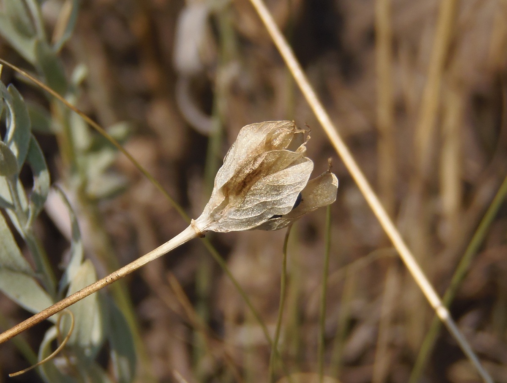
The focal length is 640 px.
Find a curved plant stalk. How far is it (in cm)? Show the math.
Pixel: (57, 349)
Opposite edges: (13, 377), (73, 314)
Apparent span = sqrt((73 - 13)^2 + (377 - 314)^2) = 87 px
Real span ≈ 1.1 cm
Depth = focal length * real span / apparent span = 640 * 1.1 / 87 = 8.1 cm
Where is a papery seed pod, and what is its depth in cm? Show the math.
Pixel: (264, 182)
Opposite edges: (194, 228), (308, 137)
Apparent span = sqrt((308 - 194)^2 + (228 - 137)^2) = 146 px
Real span ≈ 1.7 cm
Depth = focal length * real span / apparent span = 640 * 1.7 / 146 = 7.5 cm
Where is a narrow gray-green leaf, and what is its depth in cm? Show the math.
Pixel: (73, 245)
Opposite edges: (59, 189), (69, 283)
Apparent span = sqrt((69 - 59)^2 + (283 - 189)^2) = 95 px
Real span ≈ 1.3 cm
Depth = focal length * real span / apparent span = 640 * 1.3 / 95 = 8.8 cm
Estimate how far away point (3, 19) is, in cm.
10.3
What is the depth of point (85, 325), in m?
0.09
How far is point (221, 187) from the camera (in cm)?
7.5
